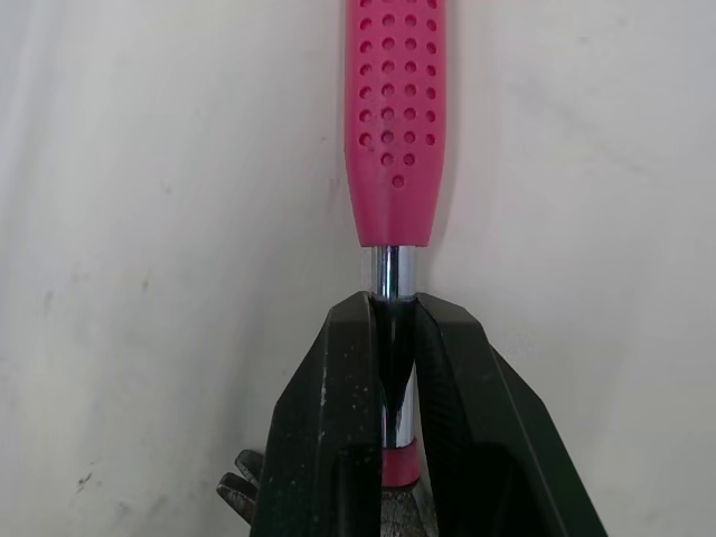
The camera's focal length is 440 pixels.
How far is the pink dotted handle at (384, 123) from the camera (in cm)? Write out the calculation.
Physical size ≈ 2.1 cm
Endpoints: (345, 123), (444, 123)
Size in pixels = 444 - 345 = 99 px
Distance = focal length · physical size / size in pixels = 440 · 2.1 / 99 = 9.3 cm
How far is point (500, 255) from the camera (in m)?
0.102
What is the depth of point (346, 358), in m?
0.069
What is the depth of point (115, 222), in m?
0.107
